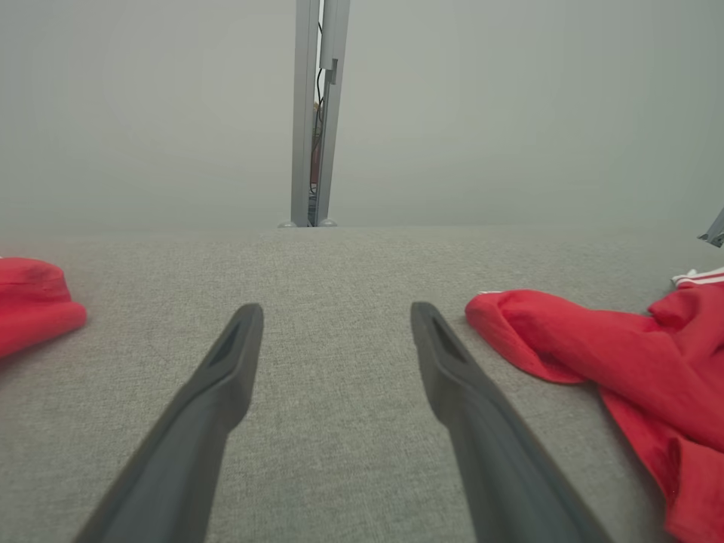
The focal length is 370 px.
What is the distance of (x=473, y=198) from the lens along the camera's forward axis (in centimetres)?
72.8

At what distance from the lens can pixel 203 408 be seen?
65 millimetres

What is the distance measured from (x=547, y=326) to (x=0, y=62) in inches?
26.37

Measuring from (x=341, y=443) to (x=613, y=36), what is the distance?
30.13 inches

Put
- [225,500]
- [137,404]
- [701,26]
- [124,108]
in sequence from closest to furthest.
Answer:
1. [225,500]
2. [137,404]
3. [124,108]
4. [701,26]

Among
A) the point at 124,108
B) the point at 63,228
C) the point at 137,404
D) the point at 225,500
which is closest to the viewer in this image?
the point at 225,500

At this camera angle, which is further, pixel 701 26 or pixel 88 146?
pixel 701 26

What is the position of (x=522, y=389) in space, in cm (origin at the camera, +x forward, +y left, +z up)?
(20.8, -8.9, -6.6)

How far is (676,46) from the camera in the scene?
647mm

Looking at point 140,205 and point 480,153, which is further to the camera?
point 480,153

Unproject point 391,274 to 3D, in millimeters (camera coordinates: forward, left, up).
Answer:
(300, -23, -3)

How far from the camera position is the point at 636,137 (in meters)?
0.731

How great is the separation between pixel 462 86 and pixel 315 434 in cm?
60.3

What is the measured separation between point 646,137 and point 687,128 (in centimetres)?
9.4

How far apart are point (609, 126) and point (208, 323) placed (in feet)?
2.597

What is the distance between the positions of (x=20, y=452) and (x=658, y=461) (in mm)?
283

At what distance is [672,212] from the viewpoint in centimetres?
86.3

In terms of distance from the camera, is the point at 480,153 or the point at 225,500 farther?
the point at 480,153

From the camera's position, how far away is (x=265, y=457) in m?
0.155

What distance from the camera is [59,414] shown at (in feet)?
0.517

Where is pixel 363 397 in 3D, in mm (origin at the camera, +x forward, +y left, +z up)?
(189, -1, -65)

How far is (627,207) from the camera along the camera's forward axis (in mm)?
827

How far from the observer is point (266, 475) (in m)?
0.148
